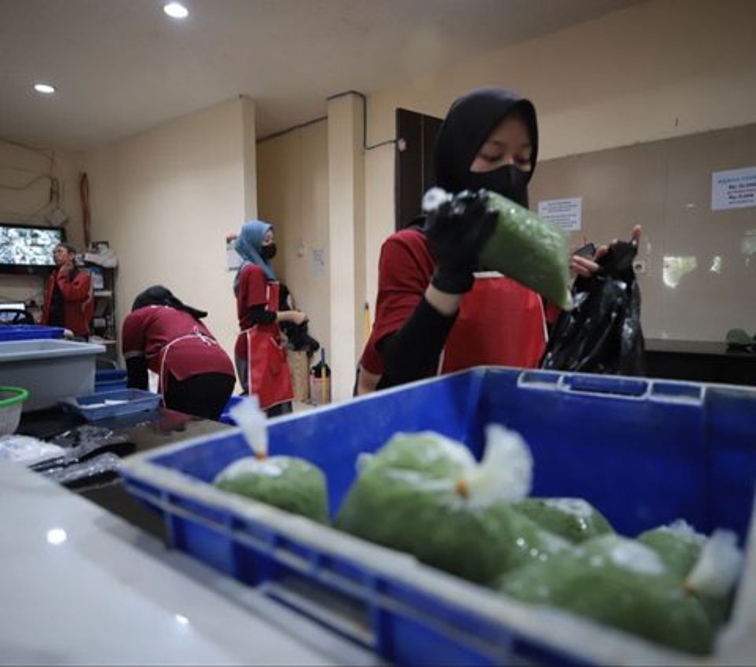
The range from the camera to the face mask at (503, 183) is 4.9 feet.
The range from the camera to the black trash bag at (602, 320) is 5.0 feet.
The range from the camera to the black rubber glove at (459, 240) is 3.8 feet.
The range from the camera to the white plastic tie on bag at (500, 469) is 2.3 feet.
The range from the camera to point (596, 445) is 3.9 feet.
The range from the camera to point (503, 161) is 4.9 feet.
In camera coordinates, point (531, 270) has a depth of 4.0 feet.
